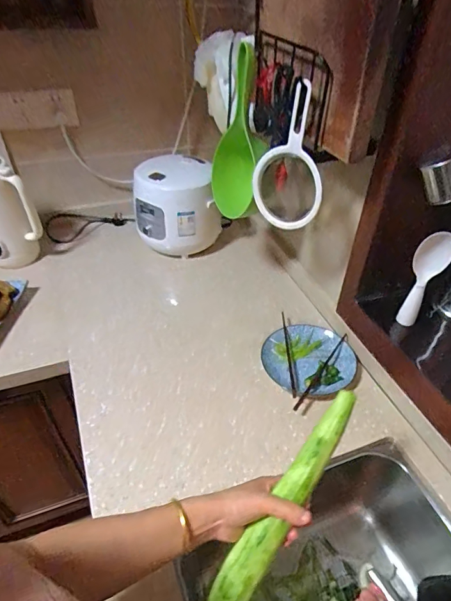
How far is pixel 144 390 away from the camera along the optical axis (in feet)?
2.546

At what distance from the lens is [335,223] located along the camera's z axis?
0.872 meters

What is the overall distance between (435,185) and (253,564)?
607 millimetres

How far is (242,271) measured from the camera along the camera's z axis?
1081 millimetres

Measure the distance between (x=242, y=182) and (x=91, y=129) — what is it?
1.394 feet

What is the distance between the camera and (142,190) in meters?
1.020

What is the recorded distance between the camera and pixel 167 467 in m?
0.659

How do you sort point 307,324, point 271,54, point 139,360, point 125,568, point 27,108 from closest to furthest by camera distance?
point 125,568
point 271,54
point 139,360
point 307,324
point 27,108

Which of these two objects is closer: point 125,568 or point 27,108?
point 125,568

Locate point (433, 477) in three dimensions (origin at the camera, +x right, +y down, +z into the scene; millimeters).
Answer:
(365, 310, 653)

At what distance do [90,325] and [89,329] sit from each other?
0.58 inches

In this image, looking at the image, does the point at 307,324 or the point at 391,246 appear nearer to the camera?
the point at 391,246

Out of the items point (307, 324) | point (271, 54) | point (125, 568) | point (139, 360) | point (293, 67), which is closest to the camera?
point (125, 568)

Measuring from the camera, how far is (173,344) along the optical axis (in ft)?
2.880

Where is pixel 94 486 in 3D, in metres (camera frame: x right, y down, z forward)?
(-0.212, 0.303, 0.633)

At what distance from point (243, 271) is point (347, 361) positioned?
0.390 m

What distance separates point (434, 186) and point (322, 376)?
15.40 inches

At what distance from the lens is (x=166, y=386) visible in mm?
782

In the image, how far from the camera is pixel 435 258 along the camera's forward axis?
2.276 feet

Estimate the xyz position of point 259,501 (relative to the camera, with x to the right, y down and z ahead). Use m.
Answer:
(0.039, 0.233, 0.440)

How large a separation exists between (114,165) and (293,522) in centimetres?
104.8

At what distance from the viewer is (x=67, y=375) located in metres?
0.846

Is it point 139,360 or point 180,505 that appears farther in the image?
point 139,360
